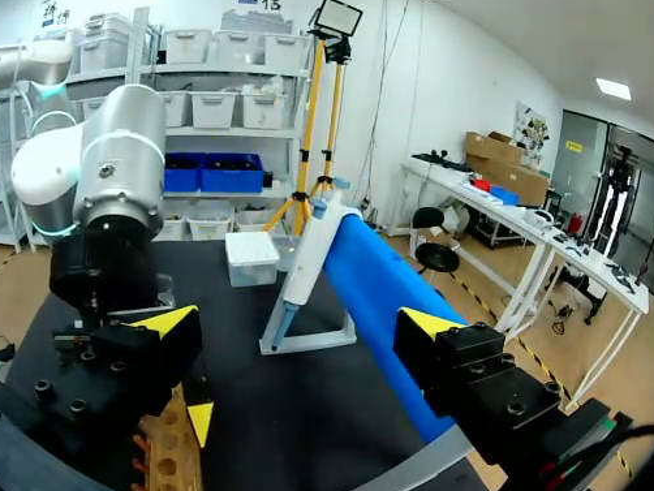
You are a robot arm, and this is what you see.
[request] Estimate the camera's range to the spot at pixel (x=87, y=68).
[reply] 974 mm
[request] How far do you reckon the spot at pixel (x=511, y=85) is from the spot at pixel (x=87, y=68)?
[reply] 4700 mm
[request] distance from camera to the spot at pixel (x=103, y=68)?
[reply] 1031 mm
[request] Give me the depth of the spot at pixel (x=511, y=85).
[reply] 2741 mm
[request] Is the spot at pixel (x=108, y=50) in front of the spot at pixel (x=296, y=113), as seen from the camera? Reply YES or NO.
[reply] YES
